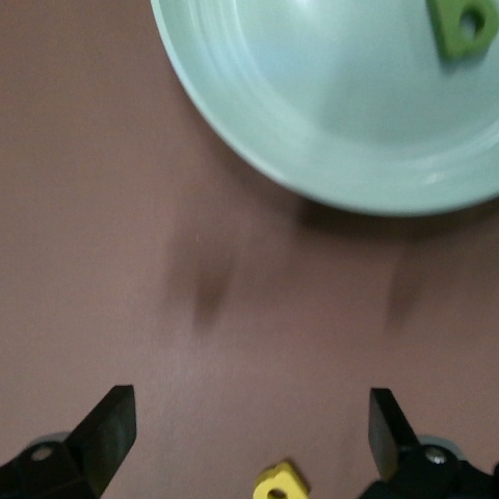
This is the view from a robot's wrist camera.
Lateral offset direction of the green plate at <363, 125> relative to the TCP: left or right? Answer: right
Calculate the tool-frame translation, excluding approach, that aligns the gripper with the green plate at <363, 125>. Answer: right by 0.047 m / up by 0.113 m
